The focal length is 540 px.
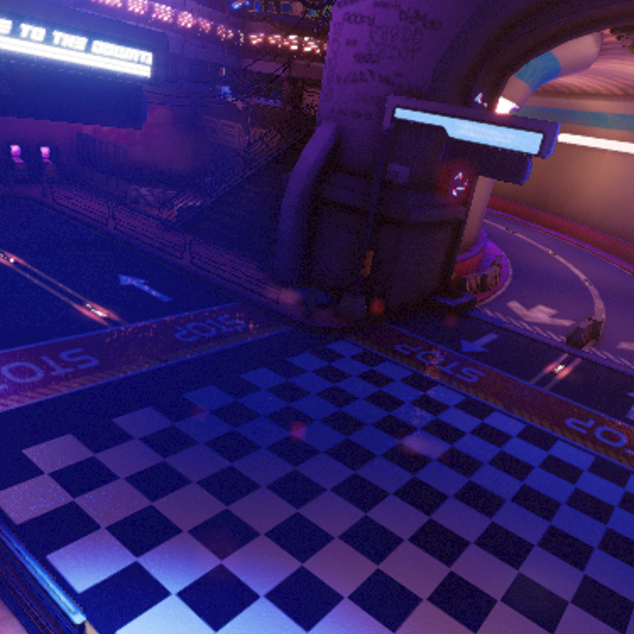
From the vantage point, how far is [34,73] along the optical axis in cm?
897

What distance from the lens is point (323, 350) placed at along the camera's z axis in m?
16.8

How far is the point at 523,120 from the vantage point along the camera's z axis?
1461 centimetres

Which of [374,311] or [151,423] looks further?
[374,311]

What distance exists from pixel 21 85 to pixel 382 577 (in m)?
9.62

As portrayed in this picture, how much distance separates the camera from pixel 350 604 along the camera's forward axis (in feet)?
26.1

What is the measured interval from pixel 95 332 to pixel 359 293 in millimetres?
8674

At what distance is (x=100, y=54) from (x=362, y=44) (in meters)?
12.4

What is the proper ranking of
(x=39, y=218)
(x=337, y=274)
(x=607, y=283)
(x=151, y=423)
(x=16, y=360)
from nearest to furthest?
(x=151, y=423), (x=16, y=360), (x=337, y=274), (x=39, y=218), (x=607, y=283)

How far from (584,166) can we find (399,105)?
128ft

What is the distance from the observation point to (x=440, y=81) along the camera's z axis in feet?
61.4

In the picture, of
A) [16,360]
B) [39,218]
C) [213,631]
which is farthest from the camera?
[39,218]

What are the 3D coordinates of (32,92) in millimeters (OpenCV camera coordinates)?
(-4414, -3470, 9033)

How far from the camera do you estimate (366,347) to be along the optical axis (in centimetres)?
1754

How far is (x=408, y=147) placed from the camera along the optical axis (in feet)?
63.1

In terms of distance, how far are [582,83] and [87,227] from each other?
3853 cm

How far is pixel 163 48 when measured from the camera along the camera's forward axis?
34.3ft

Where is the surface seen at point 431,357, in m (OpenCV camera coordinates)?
(3.83, 1.39, 17.60)

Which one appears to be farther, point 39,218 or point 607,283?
point 607,283

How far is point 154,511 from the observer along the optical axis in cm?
926

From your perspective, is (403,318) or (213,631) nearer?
(213,631)

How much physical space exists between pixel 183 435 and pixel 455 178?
613 inches

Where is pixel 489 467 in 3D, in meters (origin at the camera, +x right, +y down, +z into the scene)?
(3.99, 3.49, 12.02)
